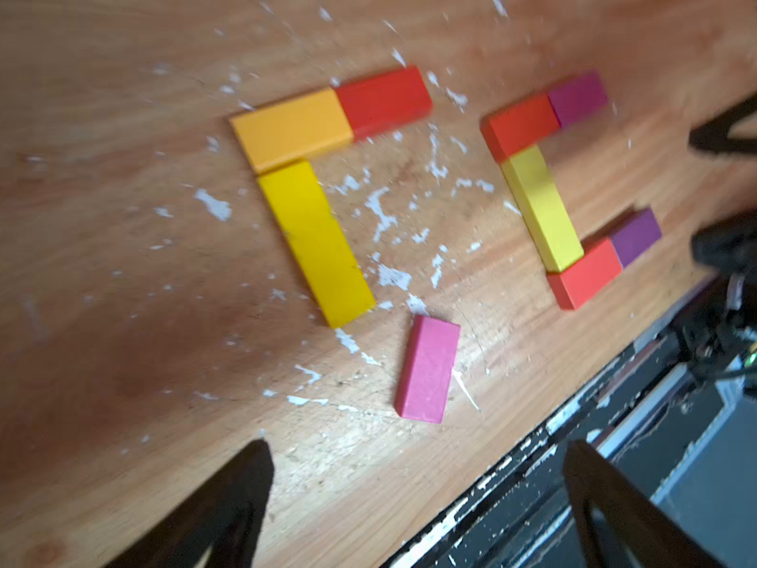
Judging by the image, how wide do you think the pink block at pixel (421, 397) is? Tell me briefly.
My estimate is 1.2 in.
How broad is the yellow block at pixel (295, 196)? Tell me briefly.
Something like 1.2 in.
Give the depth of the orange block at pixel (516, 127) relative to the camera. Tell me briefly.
About 9.3 in.
